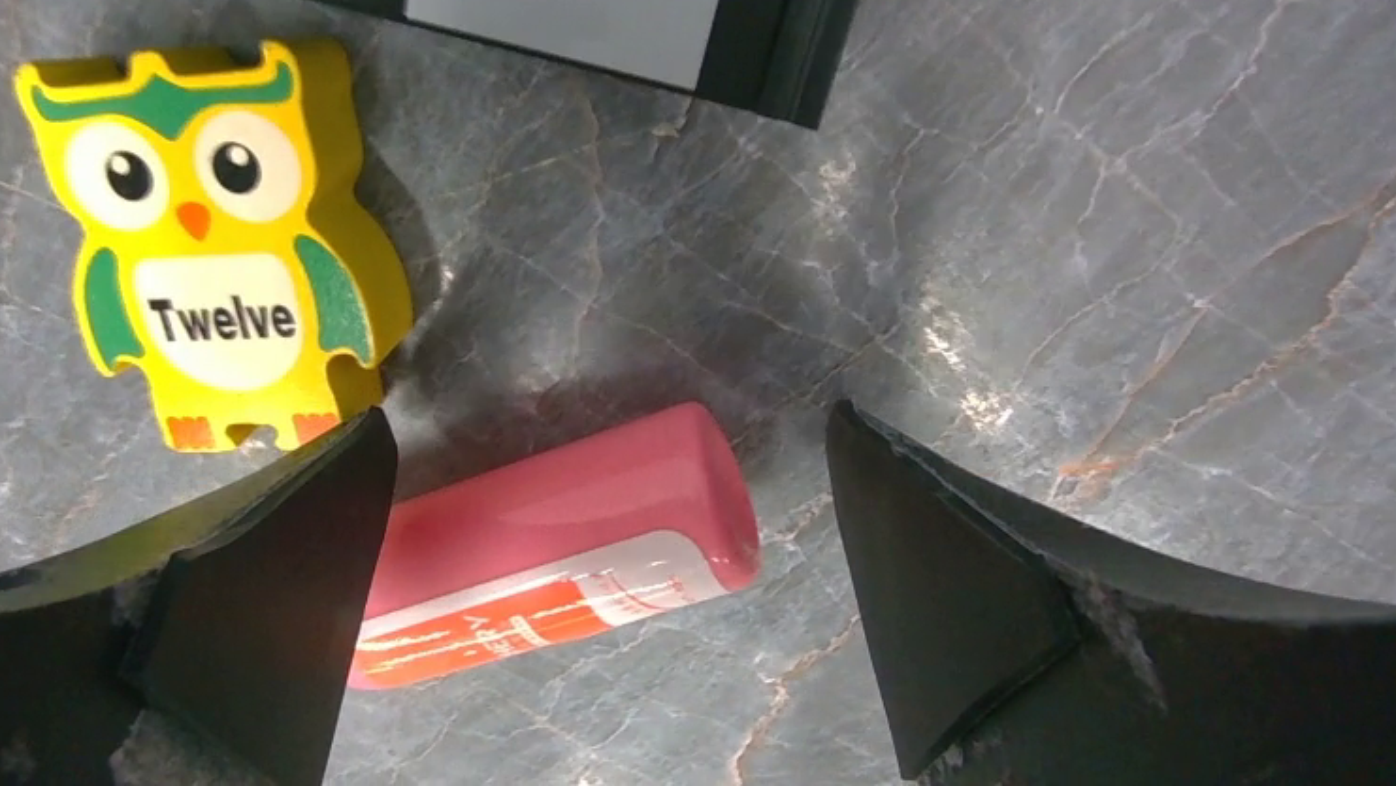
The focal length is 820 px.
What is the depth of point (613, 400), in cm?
15.6
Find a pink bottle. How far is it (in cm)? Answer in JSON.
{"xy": [601, 532], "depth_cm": 13.1}
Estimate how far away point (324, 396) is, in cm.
14.2
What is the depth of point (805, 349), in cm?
14.8
